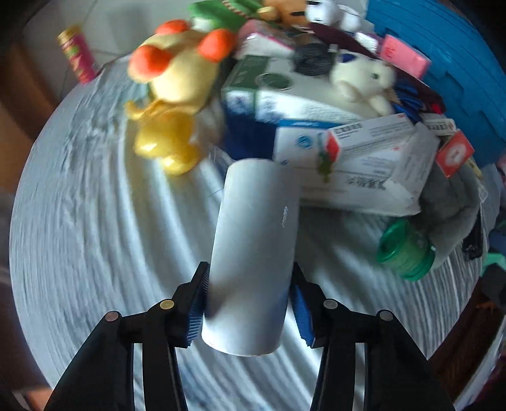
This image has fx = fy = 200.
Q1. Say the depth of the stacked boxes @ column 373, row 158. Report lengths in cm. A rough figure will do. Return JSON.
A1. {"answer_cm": 11}

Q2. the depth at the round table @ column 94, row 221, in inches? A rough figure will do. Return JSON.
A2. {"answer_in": 6}

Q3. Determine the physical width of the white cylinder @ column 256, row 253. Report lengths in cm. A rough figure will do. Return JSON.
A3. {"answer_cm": 4}

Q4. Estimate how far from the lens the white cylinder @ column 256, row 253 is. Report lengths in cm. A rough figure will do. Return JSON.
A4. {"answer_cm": 9}

